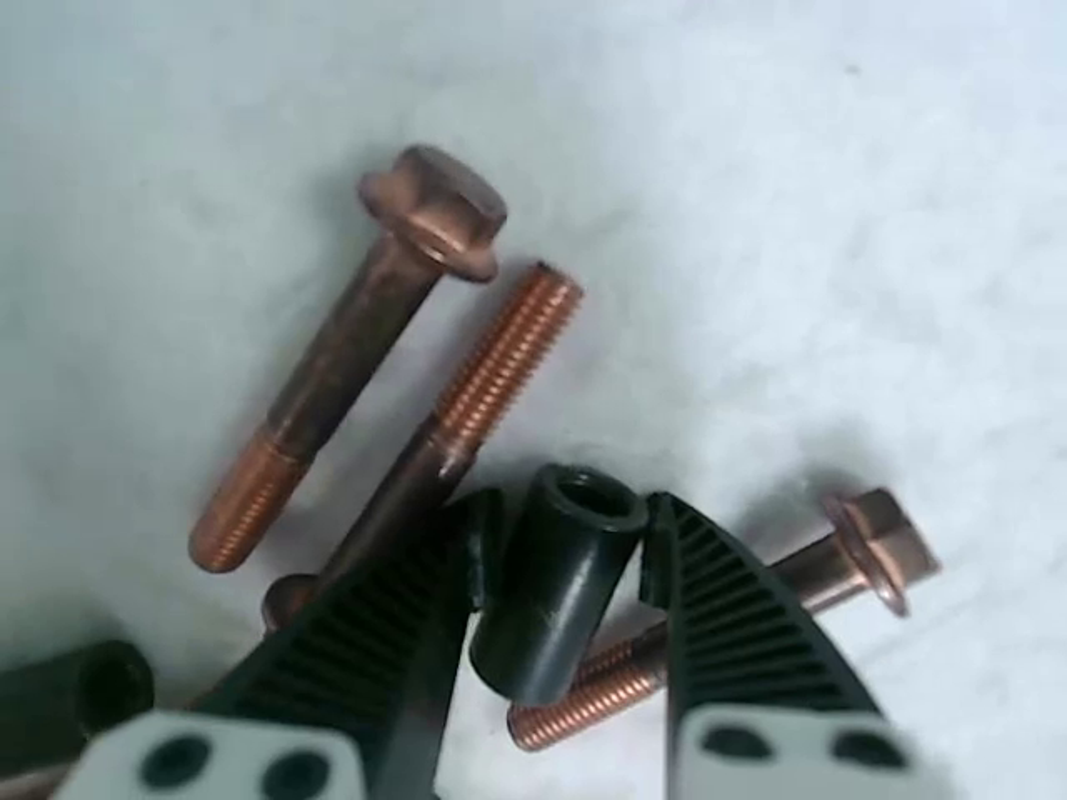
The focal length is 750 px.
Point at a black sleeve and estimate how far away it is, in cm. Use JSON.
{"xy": [559, 584], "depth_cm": 11.9}
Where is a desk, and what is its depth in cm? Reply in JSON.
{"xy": [836, 199], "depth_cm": 11.7}
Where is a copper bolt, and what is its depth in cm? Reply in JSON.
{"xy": [842, 562], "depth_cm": 12.5}
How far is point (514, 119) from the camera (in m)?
0.114
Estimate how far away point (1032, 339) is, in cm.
12.2
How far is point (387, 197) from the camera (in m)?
0.105
